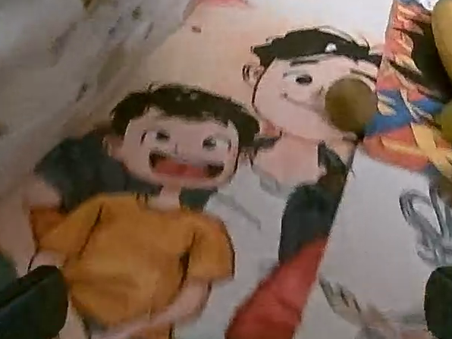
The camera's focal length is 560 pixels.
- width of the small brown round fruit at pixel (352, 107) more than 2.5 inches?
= no
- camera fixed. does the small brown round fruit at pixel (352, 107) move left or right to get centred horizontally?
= left
